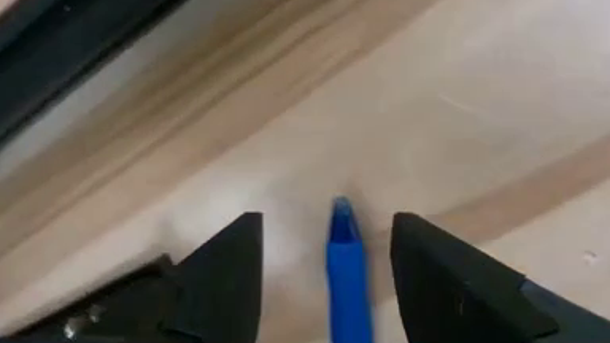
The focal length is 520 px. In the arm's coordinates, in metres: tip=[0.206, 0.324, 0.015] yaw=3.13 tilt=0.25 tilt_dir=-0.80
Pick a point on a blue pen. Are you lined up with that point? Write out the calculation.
Blue pen: pixel (345, 312)
Spot straight below the gripper: (344, 209)
Error right in the image ≈ 0.001 m
Error up in the image ≈ -0.025 m
Image right, in the arm's axes = (cos(yaw), sin(yaw)) = (cos(3.13), sin(3.13)) = (-1.000, 0.012)
Image up, in the arm's axes = (-sin(yaw), cos(yaw)) = (-0.012, -1.000)
Move = error right × image right + error up × image up = 0.001 × (-1.000, 0.012) + (-0.025) × (-0.012, -1.000) = (-0.001, 0.025) m
Target = tip + move = (0.206, 0.324) + (-0.001, 0.025) = (0.205, 0.349) m
Distance to move = √((-0.001)² + 0.025²) = 0.025 m
Lined up (within 0.02 m)? 0.025 ≥ 0.02, so no
